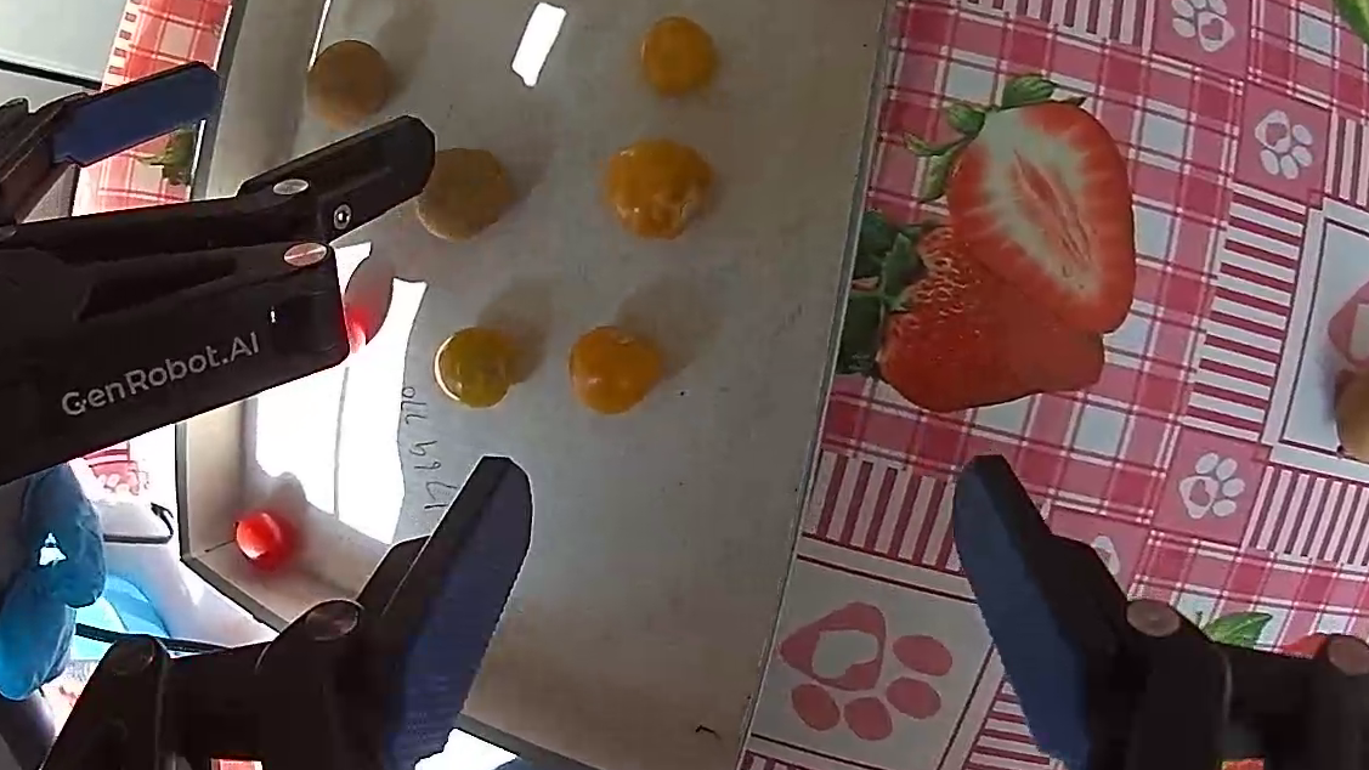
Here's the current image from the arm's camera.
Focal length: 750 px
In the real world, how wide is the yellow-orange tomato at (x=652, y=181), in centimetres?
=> To grasp the yellow-orange tomato at (x=652, y=181), the gripper must open about 2.8 cm.
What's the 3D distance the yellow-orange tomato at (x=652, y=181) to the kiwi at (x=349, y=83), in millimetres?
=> In the real scene, the yellow-orange tomato at (x=652, y=181) and the kiwi at (x=349, y=83) are separated by 113 mm, point to point.
